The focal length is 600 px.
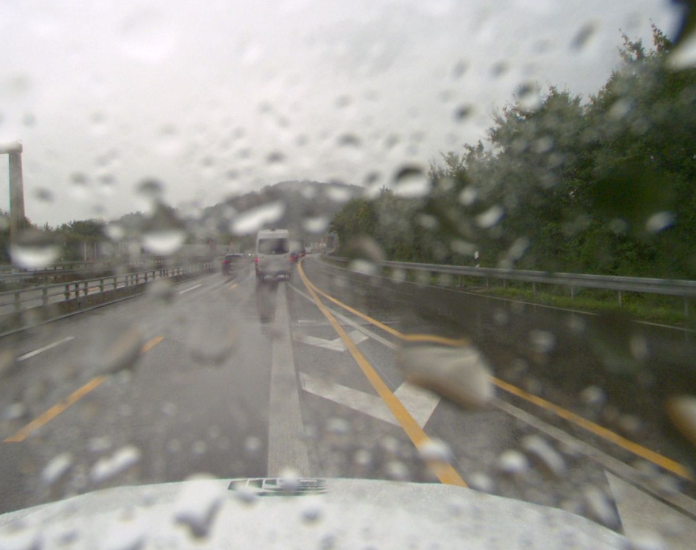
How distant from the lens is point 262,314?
97.7 ft

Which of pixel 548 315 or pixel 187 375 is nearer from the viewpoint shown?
pixel 187 375

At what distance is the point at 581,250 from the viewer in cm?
2227

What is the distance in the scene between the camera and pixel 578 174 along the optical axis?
75.6 ft

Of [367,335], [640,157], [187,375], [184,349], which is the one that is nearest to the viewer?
[187,375]

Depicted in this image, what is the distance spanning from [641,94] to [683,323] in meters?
7.20

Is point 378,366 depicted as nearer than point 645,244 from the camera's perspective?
Yes

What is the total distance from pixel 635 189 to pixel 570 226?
14.3ft

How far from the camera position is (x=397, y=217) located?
5271cm

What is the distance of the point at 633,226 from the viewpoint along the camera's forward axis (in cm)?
2022

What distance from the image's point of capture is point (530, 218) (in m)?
26.2

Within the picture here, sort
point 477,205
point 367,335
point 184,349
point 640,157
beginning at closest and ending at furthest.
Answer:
point 184,349 < point 367,335 < point 640,157 < point 477,205

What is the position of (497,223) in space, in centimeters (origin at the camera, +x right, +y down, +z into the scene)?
(663, -232, 2849)

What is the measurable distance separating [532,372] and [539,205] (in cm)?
1843

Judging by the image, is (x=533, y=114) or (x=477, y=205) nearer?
(x=533, y=114)

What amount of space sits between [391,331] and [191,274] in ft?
82.1

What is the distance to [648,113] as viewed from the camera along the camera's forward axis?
16437 mm

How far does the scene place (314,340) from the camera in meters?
10.3

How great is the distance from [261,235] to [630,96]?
1759 centimetres

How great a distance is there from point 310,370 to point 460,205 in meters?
27.4

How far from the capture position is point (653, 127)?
55.5 ft

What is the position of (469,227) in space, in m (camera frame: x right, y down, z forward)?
(6.16, -2.47, 32.44)

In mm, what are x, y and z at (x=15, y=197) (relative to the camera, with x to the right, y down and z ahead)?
(-17779, -4033, 29889)
